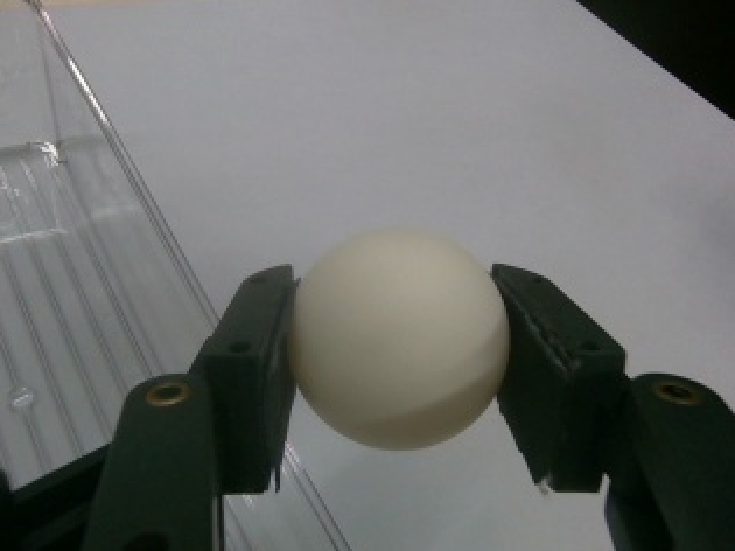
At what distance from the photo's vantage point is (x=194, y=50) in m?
0.312

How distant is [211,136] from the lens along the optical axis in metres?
0.273

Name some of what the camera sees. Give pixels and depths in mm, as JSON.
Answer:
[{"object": "white ball", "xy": [397, 339], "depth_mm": 71}]

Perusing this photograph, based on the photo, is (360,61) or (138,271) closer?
(138,271)

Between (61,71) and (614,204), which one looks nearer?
(61,71)

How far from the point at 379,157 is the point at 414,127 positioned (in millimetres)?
46

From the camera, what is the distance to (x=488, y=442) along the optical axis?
22.0cm

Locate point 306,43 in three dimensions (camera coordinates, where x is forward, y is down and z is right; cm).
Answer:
(35.6, -16.4, -4.3)

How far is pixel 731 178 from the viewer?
1.439 ft

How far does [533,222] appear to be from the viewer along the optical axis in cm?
31.7

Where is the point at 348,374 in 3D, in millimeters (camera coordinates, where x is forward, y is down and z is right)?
(73, 14, -3)

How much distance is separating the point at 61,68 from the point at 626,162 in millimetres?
380

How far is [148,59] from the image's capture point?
293 millimetres

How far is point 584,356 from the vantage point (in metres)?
0.062

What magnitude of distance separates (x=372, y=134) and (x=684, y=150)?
294 mm

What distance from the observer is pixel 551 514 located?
0.210 metres

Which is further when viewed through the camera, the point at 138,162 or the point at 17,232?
the point at 138,162

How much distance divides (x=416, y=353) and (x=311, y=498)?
0.135m
